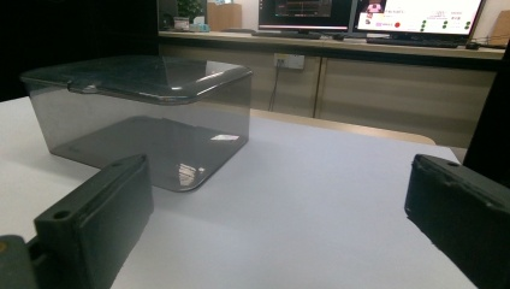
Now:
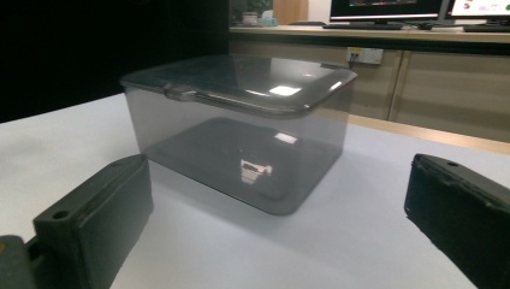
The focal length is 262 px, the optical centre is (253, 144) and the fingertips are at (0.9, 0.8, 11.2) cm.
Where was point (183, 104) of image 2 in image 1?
[86, 97]
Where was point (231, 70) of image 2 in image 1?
[138, 67]
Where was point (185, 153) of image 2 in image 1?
[96, 146]
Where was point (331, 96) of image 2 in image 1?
[221, 87]
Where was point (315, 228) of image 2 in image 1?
[215, 200]
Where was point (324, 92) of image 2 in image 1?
[216, 83]
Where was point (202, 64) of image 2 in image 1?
[112, 62]
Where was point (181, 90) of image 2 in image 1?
[83, 84]
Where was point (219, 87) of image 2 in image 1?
[121, 80]
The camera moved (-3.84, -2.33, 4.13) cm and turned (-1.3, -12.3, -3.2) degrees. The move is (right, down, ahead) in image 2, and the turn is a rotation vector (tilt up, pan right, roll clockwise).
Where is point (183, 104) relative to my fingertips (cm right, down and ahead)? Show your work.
In image 1: (86, 97)
Lens distortion: small
Without the rotation = (86, 97) rotated by (1.3, 12.3, 3.2) degrees = (159, 89)
Shift in x = 159 - 183 = -24 px
Pixels from centre = 159 - 253 = -94 px
Depth = (focal length * move right - pixels from centre * move ahead) / shift = (262 * (-3.84) - (-94) * 4.13) / (-24) = (-1006.08 - (-388.22)) / (-24) = -617.86 / (-24) = 25.7 cm
Right of the camera = (x - centre x) * depth / focal length = (183 - 253) * 25.7 / 262 = -6.9 cm
Down from the camera = (y - centre y) * depth / focal length = (104 - 144) * 25.7 / 262 = -3.9 cm
From the fingertips = (right, down, depth) - fingertips = (-6.9, -3.9, 25.7) - (0.9, 0.8, 11.2) = (-7.8, -4.7, 14.5) cm
Is that point where the fingertips would close? no
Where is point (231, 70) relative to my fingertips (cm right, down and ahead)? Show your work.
In image 1: (138, 67)
Lens distortion: small
Without the rotation = (138, 67) rotated by (1.3, 12.3, 3.2) degrees = (204, 61)
Shift in x = 204 - 231 = -27 px
Pixels from centre = 204 - 253 = -49 px
Depth = (focal length * move right - pixels from centre * move ahead) / shift = (262 * (-3.84) - (-49) * 4.13) / (-27) = (-1006.08 - (-202.37)) / (-27) = -803.71 / (-27) = 29.8 cm
Right of the camera = (x - centre x) * depth / focal length = (231 - 253) * 29.8 / 262 = -2.5 cm
Down from the camera = (y - centre y) * depth / focal length = (70 - 144) * 29.8 / 262 = -8.4 cm
From the fingertips = (right, down, depth) - fingertips = (-2.5, -8.4, 29.8) - (0.9, 0.8, 11.2) = (-3.4, -9.2, 18.6) cm
Is that point where the fingertips would close? no
